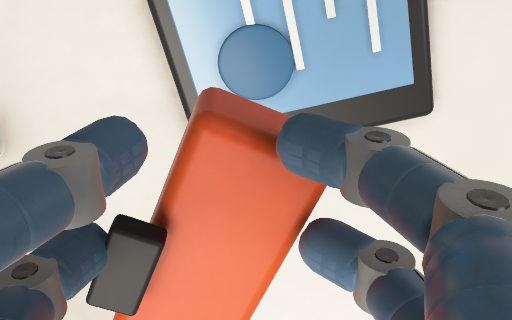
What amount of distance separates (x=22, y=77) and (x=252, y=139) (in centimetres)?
51.9

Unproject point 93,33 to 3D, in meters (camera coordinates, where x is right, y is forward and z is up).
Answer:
(-0.197, 0.523, 0.153)

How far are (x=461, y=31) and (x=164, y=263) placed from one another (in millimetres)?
498

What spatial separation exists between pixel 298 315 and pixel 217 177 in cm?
65.6

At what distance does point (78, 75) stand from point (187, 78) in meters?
0.14

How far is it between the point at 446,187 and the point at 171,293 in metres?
0.11

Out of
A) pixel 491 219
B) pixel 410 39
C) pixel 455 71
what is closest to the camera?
pixel 491 219

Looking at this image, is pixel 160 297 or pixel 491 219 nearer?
pixel 491 219

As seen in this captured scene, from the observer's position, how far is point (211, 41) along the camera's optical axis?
50.0cm

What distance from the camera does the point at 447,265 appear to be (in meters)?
0.07

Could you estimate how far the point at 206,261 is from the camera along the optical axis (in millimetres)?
153

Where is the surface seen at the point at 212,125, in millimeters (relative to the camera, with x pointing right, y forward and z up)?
(-13, 131, 10)

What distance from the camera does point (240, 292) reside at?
0.525 ft

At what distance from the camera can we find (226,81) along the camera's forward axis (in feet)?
1.69

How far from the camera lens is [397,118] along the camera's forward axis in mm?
544

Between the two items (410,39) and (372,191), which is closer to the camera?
(372,191)

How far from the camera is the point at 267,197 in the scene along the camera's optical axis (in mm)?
142

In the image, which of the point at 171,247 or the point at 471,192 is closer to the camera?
the point at 471,192

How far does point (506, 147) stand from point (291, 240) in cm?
54.9

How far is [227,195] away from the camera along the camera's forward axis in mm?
141

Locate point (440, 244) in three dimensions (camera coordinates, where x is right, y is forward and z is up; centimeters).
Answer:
(3.2, 7.4, -1.4)

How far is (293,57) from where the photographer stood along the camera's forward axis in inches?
19.82

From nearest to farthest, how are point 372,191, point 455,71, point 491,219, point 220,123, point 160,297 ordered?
point 491,219
point 372,191
point 220,123
point 160,297
point 455,71
